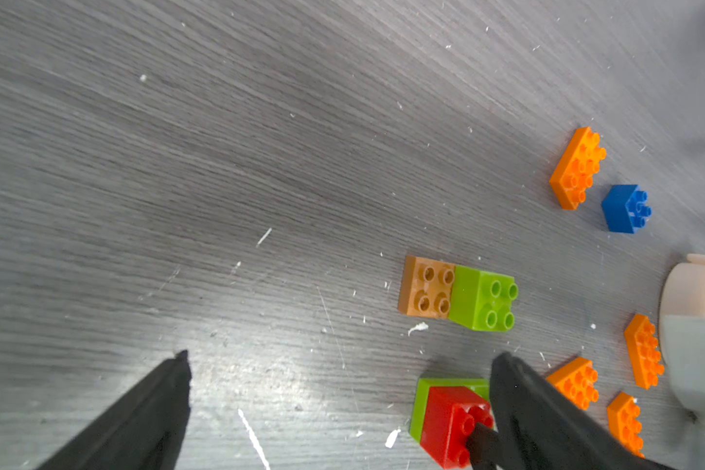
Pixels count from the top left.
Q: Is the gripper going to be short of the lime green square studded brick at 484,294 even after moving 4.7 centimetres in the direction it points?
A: yep
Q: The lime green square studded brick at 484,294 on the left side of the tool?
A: nope
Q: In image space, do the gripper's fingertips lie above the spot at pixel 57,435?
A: yep
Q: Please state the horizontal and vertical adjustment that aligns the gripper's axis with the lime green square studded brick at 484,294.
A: right: 8.7 centimetres, down: 4.6 centimetres
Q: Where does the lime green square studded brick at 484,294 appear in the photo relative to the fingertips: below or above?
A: above
